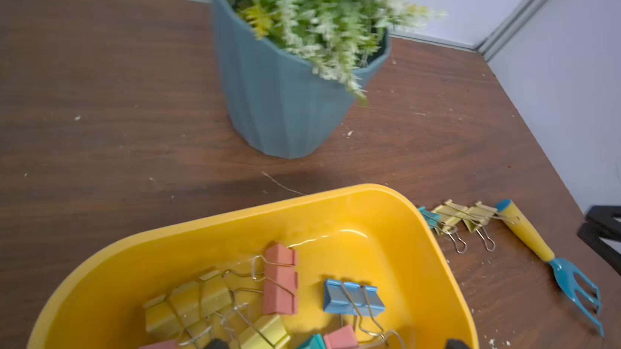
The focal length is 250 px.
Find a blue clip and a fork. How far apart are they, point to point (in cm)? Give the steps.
Blue clip: at (336, 303), depth ~ 21.0 cm
Fork: at (513, 217), depth ~ 34.6 cm
Gap in the image plane ~ 25.2 cm
Depth gap = 34.6 - 21.0 = 13.6 cm
Total distance = sqrt(gap in the image plane**2 + depth gap**2) = sqrt(25.2**2 + 13.6**2) = 28.6 cm
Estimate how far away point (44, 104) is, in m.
0.20
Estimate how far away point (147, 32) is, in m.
0.26
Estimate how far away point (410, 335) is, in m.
0.23
